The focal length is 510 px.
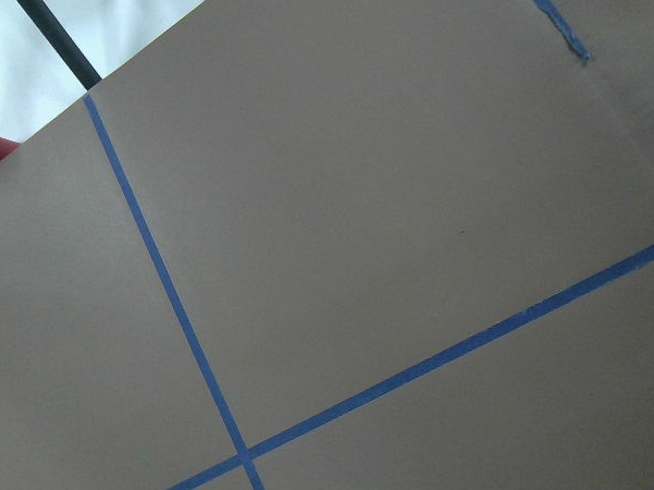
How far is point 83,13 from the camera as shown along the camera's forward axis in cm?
66.8

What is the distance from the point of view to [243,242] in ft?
1.514

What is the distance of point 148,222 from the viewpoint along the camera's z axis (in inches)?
19.46

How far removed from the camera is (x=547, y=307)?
38.0cm

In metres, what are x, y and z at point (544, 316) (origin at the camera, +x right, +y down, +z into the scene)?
(0.164, 0.054, 0.380)

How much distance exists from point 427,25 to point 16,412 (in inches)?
21.80

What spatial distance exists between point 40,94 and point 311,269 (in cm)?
49.1

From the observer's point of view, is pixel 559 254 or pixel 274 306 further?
pixel 274 306

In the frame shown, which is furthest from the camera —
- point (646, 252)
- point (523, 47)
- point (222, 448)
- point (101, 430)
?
point (101, 430)

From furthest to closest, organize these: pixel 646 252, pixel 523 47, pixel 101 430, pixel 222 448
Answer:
pixel 101 430
pixel 222 448
pixel 523 47
pixel 646 252

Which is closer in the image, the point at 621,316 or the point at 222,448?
the point at 621,316

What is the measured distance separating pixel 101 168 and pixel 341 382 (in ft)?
1.060

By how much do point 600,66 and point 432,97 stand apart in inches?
4.91

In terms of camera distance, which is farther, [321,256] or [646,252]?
[321,256]

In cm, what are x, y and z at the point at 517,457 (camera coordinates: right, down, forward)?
(14.3, 16.0, 37.8)

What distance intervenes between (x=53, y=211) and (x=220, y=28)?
25.6 centimetres

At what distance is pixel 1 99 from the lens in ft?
2.283

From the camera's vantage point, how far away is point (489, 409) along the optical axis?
38.7 cm

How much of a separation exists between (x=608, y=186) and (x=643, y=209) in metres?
0.028

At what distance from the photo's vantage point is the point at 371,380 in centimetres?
41.6

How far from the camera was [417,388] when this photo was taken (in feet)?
1.326

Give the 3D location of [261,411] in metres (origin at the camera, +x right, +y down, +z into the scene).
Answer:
(-0.058, 0.146, 0.443)

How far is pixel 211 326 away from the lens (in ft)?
1.525
